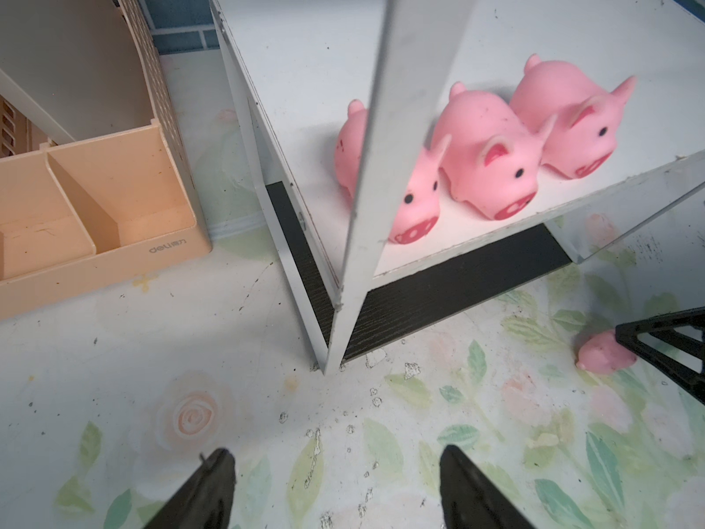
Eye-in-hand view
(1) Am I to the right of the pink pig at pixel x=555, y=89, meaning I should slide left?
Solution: no
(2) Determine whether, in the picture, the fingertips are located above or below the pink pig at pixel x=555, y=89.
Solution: The fingertips appear below the pink pig at pixel x=555, y=89 in the picture.
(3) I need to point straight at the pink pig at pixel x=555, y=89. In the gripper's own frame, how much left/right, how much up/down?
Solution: It's 87mm to the right and 99mm up in the gripper's frame.
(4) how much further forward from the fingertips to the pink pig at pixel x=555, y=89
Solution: 75mm ahead.
